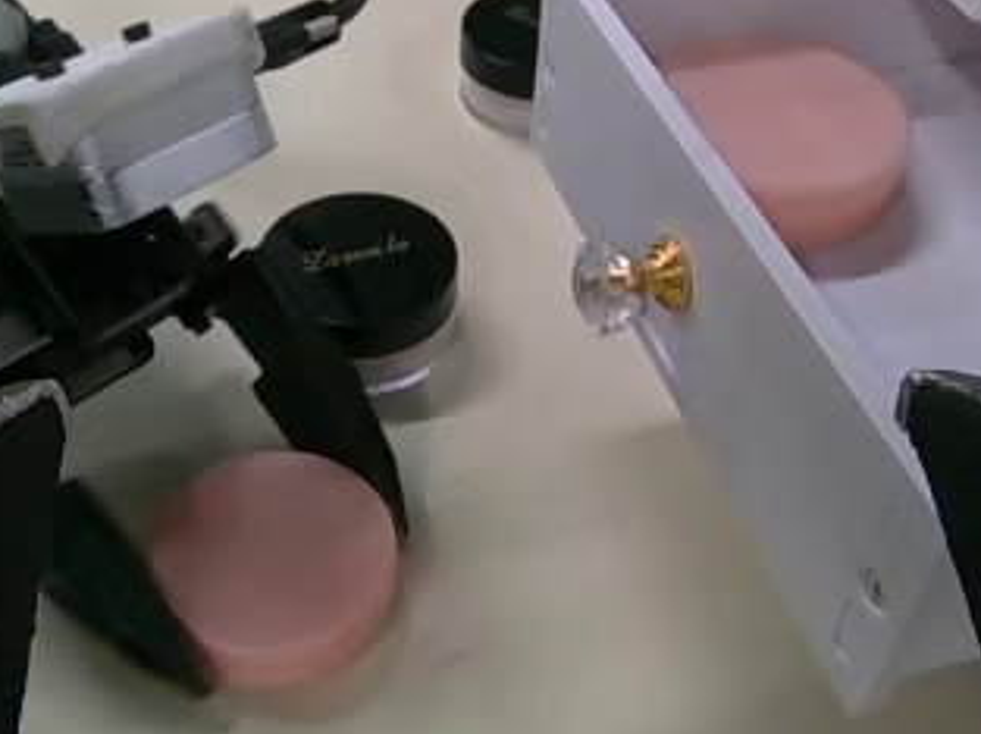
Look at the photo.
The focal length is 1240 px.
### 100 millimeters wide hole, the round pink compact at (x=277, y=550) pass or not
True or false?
True

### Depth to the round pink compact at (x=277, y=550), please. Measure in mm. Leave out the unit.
269

